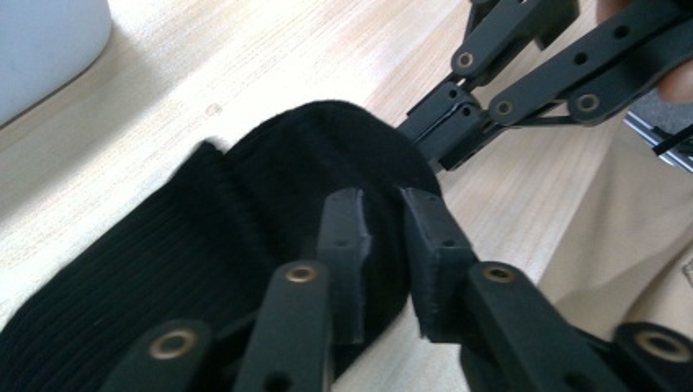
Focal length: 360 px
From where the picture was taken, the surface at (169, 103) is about 6 in away.
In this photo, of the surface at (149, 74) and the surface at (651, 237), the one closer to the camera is the surface at (149, 74).
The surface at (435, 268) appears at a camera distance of 3 in.
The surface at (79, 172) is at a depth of 5 in.
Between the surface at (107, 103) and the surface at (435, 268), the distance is 5 in.
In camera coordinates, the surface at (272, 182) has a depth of 4 in.
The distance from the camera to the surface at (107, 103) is 5 in.
